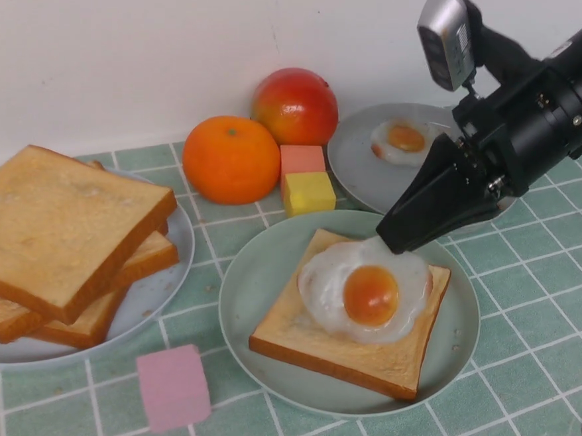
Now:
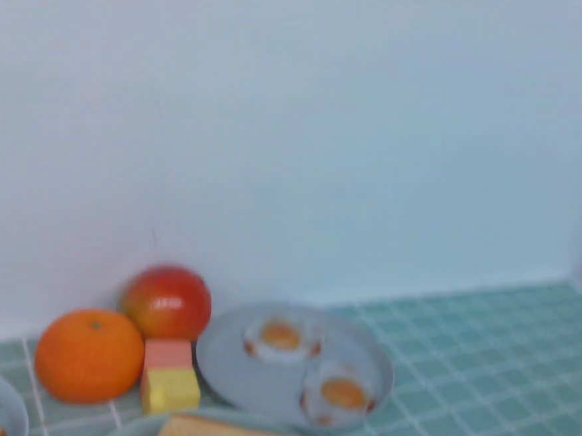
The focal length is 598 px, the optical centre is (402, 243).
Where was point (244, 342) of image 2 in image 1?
[372, 145]
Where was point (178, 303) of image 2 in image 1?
[306, 110]
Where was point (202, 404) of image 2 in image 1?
[338, 205]
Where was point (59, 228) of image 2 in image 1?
[185, 34]
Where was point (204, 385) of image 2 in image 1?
[339, 188]
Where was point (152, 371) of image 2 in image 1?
[289, 175]
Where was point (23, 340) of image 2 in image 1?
[171, 146]
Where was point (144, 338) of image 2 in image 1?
[278, 144]
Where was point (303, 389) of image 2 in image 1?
hidden
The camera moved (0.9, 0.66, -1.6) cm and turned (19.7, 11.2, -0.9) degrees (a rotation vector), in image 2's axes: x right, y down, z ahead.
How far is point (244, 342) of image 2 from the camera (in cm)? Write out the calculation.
Same point in image 1: (372, 145)
Lens distortion: small
With the camera's turn undone = (372, 145) rotated by (-19.7, -11.2, 0.9) degrees = (251, 352)
Shift in y = 352 - 342 = 10 px
Pixels from centre = 352 - 243 = 109 px
Depth = (focal length * move down - pixels from centre * move ahead) / shift = (598 * 0.66 - 109 * (-1.6)) / 10 = (394.68 - (-174.4)) / 10 = 569.08 / 10 = 56.9 cm
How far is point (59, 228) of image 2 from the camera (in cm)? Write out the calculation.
Same point in image 1: (185, 34)
Lens distortion: small
With the camera's turn undone = (185, 34) rotated by (-19.7, -11.2, 0.9) degrees = (60, 235)
Shift in y = 235 - 228 = 7 px, too small to triangulate
Estimated depth ≈ 49.6 cm
